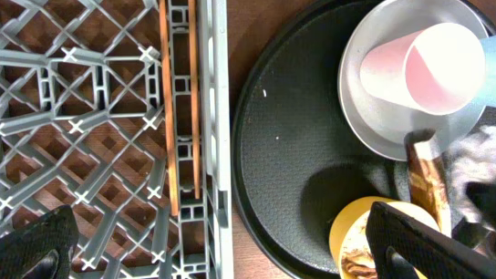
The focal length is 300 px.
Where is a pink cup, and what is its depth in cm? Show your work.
Position in the image: (422, 69)
Opposite edges: (410, 34), (440, 115)
Size in the image = √((440 − 410)² + (115 − 34)²) = 86 px
True size ≈ 7.6 cm
Distance from the camera = focal length × true size ÷ size in the image = 300 × 7.6 ÷ 86 = 26.5 cm
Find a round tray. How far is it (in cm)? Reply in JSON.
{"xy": [305, 170], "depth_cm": 34.0}
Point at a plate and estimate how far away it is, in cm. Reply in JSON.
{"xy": [382, 120], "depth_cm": 34.2}
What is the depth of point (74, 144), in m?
0.29
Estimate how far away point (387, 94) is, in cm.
29.2
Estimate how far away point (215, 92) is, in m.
0.22
